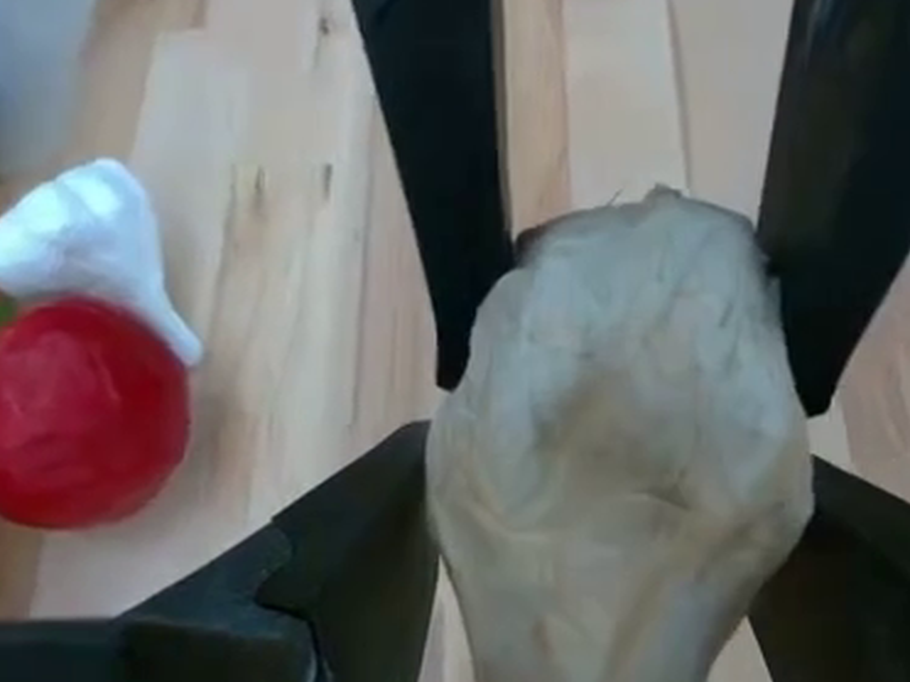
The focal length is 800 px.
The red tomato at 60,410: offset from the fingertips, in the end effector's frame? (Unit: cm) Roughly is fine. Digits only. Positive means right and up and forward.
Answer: [-13, -4, 9]
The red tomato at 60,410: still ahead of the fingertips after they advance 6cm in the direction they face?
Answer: yep
